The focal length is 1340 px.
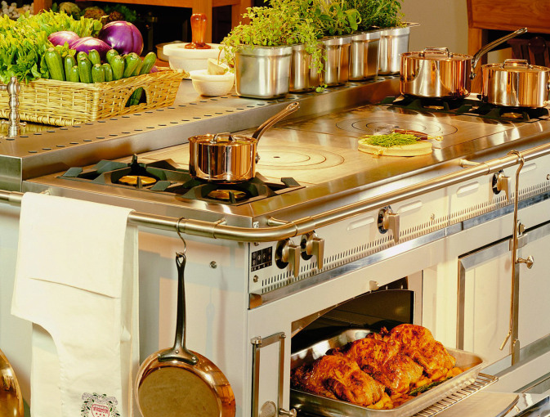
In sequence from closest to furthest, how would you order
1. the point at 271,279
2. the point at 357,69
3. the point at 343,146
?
the point at 271,279
the point at 343,146
the point at 357,69

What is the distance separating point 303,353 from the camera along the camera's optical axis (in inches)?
135

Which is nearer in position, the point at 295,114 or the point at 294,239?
the point at 294,239

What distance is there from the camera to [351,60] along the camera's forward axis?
4.29m

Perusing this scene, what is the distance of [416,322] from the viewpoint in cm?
354

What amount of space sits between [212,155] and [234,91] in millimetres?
1159

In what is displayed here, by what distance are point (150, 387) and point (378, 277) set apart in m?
0.69

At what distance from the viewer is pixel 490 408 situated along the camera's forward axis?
3298mm

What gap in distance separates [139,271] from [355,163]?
74cm

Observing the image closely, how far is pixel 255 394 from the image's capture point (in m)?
2.79

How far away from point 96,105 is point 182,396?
108cm

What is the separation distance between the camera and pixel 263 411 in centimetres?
284

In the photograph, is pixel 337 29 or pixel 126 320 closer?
pixel 126 320

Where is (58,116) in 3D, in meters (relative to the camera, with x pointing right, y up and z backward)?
(-0.59, 0.25, -3.62)

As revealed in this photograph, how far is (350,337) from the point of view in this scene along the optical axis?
140 inches

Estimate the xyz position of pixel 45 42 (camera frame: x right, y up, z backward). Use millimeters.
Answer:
(-629, 454, -3678)

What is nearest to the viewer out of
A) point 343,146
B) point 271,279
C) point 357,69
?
point 271,279

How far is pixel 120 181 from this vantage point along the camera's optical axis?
119 inches

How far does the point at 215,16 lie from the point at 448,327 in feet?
12.0

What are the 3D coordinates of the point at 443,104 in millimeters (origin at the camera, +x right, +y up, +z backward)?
(514, 318, -4180)

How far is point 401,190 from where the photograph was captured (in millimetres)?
3093

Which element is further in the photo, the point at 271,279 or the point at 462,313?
the point at 462,313

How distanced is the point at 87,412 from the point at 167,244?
41cm
